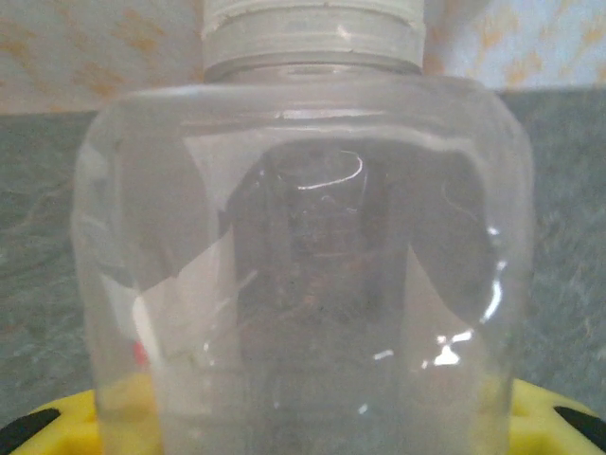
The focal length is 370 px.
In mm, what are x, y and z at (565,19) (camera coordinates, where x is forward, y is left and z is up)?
(460, -332, 259)

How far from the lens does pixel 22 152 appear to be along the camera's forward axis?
455 mm

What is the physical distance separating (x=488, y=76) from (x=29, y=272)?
24.62 inches

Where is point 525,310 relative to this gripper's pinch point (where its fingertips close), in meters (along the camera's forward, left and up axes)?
(0.300, -0.240, -0.053)

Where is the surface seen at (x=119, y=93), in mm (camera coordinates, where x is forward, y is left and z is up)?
(487, 235, 178)

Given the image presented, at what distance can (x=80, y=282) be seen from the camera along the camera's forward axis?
38.0 cm

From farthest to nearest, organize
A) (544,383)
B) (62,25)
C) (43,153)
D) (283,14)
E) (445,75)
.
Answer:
(445,75) → (43,153) → (62,25) → (544,383) → (283,14)

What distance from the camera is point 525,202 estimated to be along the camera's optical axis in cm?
45.4

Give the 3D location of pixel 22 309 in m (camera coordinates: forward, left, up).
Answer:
(0.369, 0.276, -0.081)

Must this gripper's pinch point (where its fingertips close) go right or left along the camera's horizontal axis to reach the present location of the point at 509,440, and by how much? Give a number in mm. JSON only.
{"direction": "right", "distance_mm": 32}

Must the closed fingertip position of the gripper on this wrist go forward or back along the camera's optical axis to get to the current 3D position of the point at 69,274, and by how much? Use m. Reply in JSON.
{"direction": "forward", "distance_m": 0.294}

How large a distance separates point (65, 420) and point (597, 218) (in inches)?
22.24

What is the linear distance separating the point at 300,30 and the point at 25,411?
0.386 m

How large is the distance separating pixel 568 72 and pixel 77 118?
2.260ft

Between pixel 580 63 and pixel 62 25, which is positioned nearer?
pixel 62 25

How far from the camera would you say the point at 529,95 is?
0.546m

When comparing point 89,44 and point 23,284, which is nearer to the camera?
point 23,284

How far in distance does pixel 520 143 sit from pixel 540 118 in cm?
6.5

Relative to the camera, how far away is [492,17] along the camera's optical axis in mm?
445

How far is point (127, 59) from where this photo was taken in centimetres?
44.6

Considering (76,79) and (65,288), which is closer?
(65,288)

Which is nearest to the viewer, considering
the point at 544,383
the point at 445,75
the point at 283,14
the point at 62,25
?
the point at 283,14

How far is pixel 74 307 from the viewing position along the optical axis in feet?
1.221

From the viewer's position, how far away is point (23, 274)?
1.264 feet

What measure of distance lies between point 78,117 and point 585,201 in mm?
660

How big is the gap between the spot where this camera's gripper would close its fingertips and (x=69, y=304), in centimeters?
36.6

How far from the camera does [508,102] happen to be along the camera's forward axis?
1.760 ft
